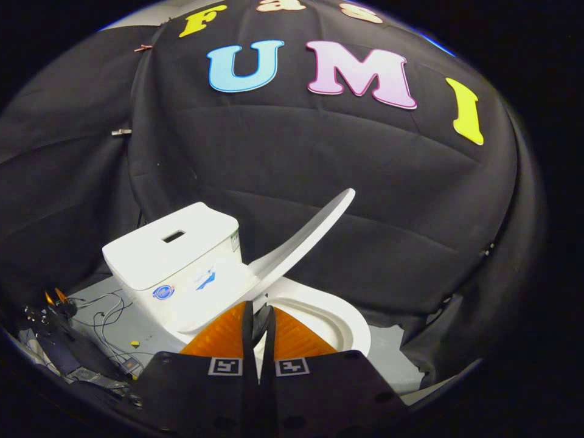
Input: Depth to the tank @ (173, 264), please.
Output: 35.6 cm
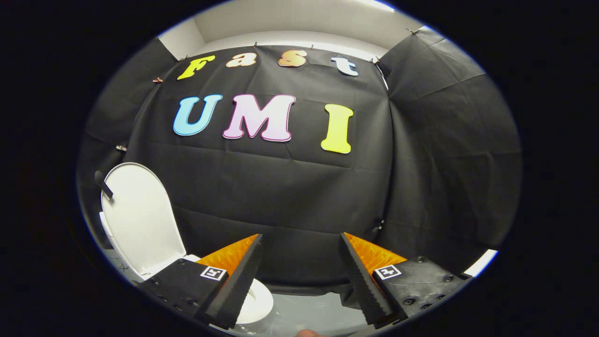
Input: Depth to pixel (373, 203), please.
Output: 72.7 cm
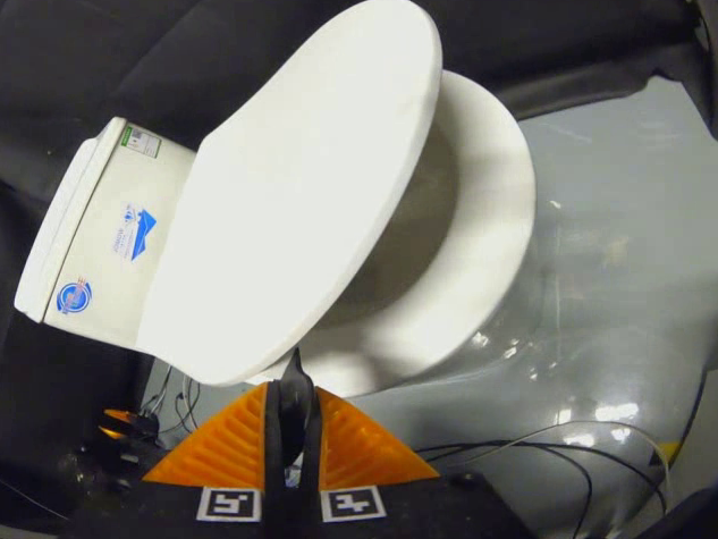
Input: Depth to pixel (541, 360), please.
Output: 46.9 cm
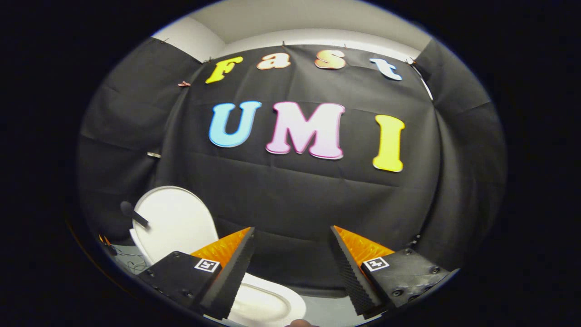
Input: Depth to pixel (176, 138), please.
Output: 88.9 cm
